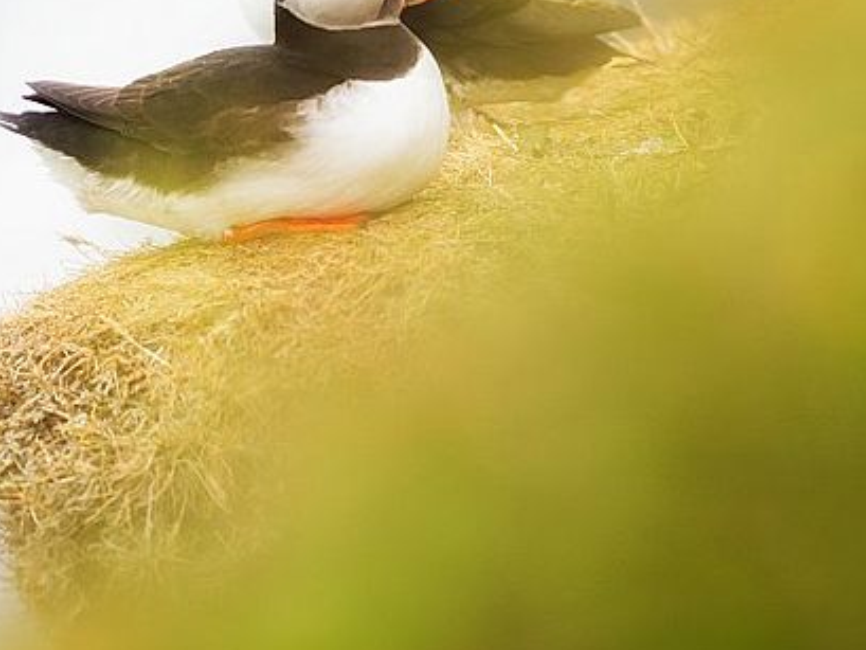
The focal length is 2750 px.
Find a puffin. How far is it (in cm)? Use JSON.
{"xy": [267, 111], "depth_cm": 136.0}
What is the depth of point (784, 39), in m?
1.369
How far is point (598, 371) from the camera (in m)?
1.351
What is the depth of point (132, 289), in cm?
136.0
